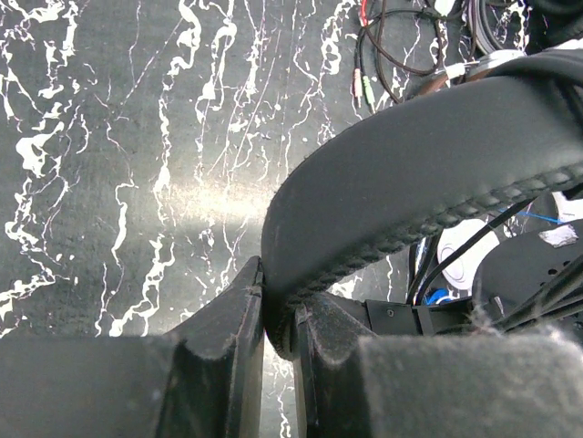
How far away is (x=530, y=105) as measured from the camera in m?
0.079

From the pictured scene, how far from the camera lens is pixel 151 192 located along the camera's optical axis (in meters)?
0.413

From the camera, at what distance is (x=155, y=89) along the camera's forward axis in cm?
41.7

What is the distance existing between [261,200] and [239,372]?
0.387 meters

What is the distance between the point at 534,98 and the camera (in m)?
0.080

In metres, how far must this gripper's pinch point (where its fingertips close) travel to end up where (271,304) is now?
0.041

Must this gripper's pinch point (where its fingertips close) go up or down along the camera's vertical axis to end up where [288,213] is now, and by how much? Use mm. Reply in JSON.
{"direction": "up", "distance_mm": 21}

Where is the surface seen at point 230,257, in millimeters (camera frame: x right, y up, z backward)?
(-68, -43, -438)

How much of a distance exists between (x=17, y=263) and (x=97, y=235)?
0.076 meters

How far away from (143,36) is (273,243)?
1.311ft

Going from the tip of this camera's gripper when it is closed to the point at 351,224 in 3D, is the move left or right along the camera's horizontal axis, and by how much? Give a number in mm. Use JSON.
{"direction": "right", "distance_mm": 19}

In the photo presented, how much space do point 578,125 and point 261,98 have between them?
0.407 metres

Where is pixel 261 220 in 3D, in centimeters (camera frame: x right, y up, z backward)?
(-3.4, -0.2, -45.0)

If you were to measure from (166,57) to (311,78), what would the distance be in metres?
0.167

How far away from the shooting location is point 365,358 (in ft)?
0.118

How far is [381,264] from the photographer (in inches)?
19.61

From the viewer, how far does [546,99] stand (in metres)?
0.080

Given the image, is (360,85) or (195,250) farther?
(360,85)

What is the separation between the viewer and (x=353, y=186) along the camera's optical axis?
0.292ft

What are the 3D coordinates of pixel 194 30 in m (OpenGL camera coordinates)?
(-0.107, 0.208, -0.432)

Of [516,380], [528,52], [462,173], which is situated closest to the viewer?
[516,380]

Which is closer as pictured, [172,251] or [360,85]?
[172,251]

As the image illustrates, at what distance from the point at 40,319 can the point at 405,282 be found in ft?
1.362

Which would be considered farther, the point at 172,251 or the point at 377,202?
the point at 172,251

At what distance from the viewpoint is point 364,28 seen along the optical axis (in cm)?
49.7

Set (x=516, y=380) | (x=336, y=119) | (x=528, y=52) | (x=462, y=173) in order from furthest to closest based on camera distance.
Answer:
(x=528, y=52)
(x=336, y=119)
(x=462, y=173)
(x=516, y=380)

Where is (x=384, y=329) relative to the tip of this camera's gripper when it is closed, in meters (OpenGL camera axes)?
(0.050, -0.034, -0.039)
